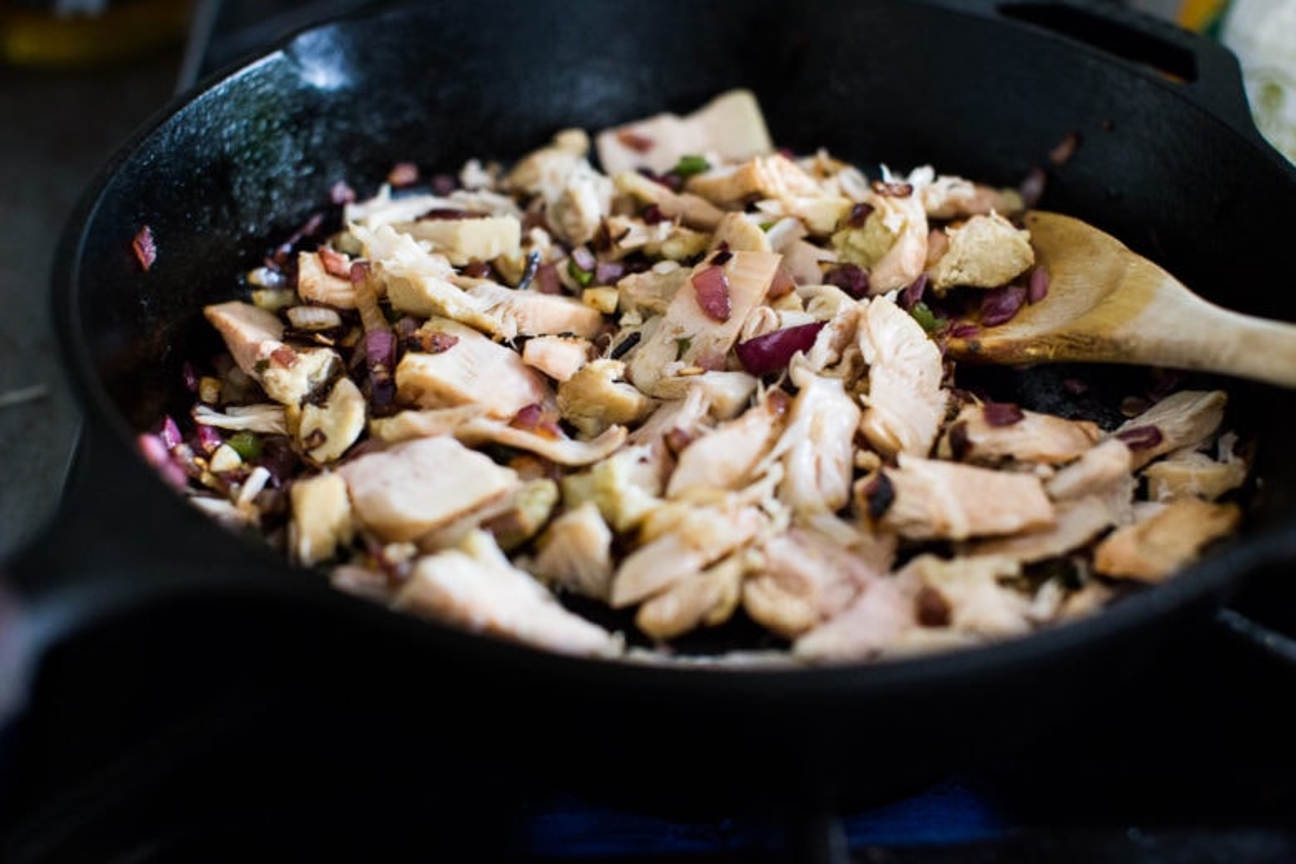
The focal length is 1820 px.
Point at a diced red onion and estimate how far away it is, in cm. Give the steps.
Position in the image: (776, 348)
Endpoints: (741, 363), (824, 323)
Size in pixels = sqrt((824 - 741)^2 + (363 - 323)^2) = 92 px
Real size ≈ 2.2 cm
Distance from the camera = focal length * real size / size in pixels = 1820 * 2.2 / 92 = 43.5 cm
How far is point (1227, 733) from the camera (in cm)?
41.2
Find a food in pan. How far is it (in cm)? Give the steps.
Position in the image: (682, 406)
Endpoints: (191, 364), (1246, 464)
Size in pixels = sqrt((1246 - 191)^2 + (464 - 364)^2) = 1060 px
Real size ≈ 24.2 cm
Distance from the camera = focal length * real size / size in pixels = 1820 * 24.2 / 1060 = 41.6 cm
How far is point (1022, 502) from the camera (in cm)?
38.6
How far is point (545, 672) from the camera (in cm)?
32.3
